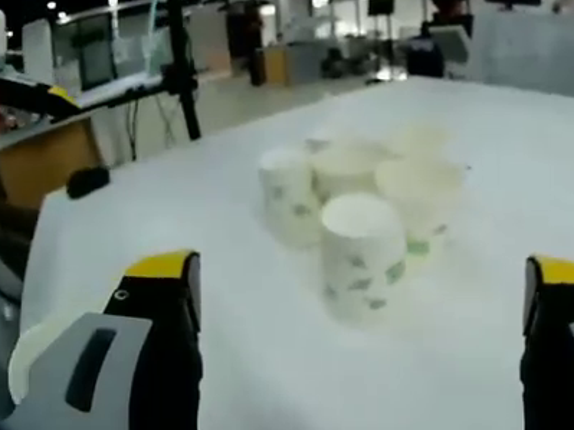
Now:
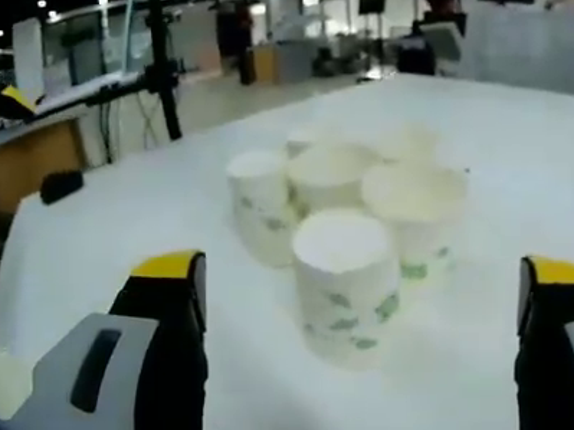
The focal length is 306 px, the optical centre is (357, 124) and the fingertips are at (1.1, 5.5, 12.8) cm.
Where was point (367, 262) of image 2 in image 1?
[381, 233]
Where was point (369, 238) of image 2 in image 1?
[382, 215]
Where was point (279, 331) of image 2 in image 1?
[302, 304]
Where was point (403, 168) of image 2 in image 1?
[411, 164]
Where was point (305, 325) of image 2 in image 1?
[327, 292]
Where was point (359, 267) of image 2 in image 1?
[374, 235]
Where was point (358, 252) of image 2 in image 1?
[374, 224]
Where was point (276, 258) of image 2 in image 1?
[302, 239]
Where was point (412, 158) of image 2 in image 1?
[420, 155]
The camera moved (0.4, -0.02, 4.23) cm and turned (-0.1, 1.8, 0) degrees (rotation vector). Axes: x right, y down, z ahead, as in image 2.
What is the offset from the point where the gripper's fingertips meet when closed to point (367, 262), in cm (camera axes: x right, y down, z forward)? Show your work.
Same point in image 1: (381, 233)
Lens distortion: too large to triangulate
Depth by eye ≈ 13.3 cm
Right of the camera ≈ 0.5 cm
Down from the camera ≈ 6.5 cm
From the fingertips = (right, down, depth) − fingertips = (0.5, 6.5, 13.3) − (1.1, 5.5, 12.8) = (-0.6, 1.0, 0.5) cm
Would closing now pinch that exact spot? maybe
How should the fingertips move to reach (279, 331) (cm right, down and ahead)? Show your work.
Same point in image 1: (302, 304)
Lens distortion: too large to triangulate
Depth by eye ≈ 16.6 cm
Right of the camera ≈ -5.2 cm
Down from the camera ≈ 14.0 cm
From the fingertips = (right, down, depth) − fingertips = (-5.2, 14.0, 16.6) − (1.1, 5.5, 12.8) = (-6.3, 8.5, 3.8) cm
Would closing now pinch that exact spot? no
